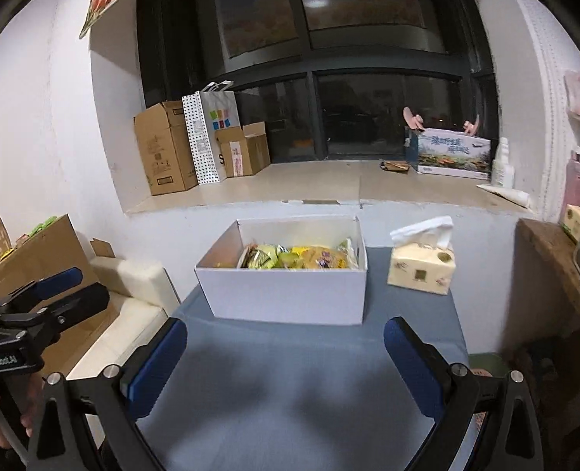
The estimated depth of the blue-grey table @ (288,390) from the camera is 11.3 in.
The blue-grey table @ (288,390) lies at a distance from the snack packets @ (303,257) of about 9.5 in.
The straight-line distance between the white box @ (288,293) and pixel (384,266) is 10.6 in.
